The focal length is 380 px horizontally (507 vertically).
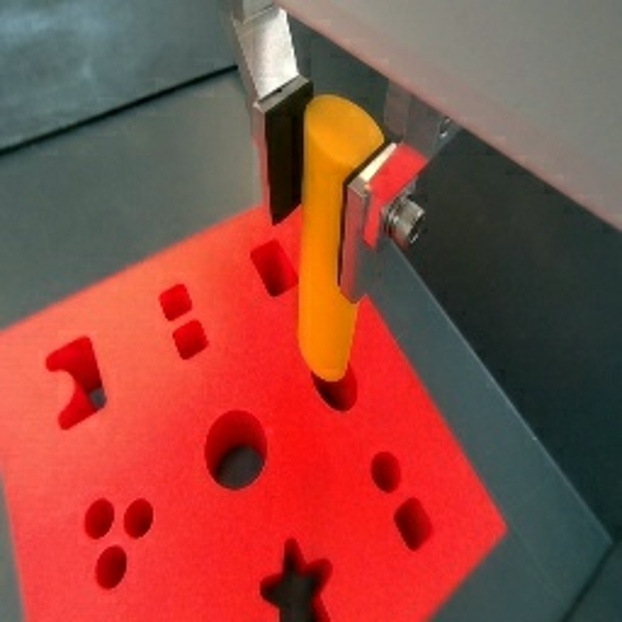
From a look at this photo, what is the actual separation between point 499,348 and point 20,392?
0.334 meters

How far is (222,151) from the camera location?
390 mm

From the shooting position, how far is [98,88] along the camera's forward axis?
15.23 inches

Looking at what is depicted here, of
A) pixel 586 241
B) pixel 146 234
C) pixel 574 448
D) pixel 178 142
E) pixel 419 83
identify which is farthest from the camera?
pixel 178 142

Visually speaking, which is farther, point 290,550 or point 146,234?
point 146,234

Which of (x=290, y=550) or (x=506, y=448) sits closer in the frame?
(x=290, y=550)

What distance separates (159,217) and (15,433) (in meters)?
0.182

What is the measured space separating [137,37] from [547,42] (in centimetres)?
44.6

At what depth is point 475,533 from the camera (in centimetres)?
21.2

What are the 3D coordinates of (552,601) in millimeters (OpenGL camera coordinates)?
(164, -143, -247)

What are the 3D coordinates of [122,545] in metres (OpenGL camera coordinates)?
(-0.093, -0.090, -0.193)

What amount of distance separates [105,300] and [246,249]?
0.322 ft

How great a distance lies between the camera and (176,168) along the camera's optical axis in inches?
14.72

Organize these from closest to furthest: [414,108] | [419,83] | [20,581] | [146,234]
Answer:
[419,83], [414,108], [20,581], [146,234]

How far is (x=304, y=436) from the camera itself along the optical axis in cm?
22.6

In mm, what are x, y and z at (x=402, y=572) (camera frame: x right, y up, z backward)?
(52, -105, -201)

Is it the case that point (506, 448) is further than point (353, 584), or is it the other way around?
point (506, 448)

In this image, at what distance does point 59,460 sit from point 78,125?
0.947 ft

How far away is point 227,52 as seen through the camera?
1.451 ft

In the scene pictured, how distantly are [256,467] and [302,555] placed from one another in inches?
2.71

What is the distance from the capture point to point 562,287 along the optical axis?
25.7 centimetres

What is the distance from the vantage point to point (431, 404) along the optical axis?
242 millimetres

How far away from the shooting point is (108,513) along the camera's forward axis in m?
0.208
